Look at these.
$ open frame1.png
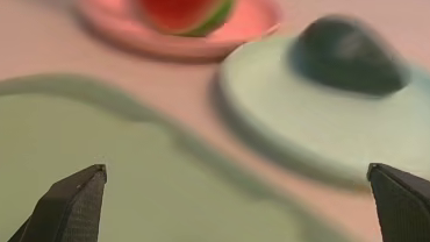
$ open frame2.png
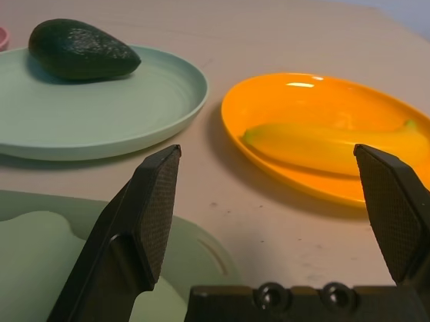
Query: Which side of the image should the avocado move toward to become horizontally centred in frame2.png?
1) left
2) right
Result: 2)
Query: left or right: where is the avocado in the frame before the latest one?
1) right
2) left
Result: 1)
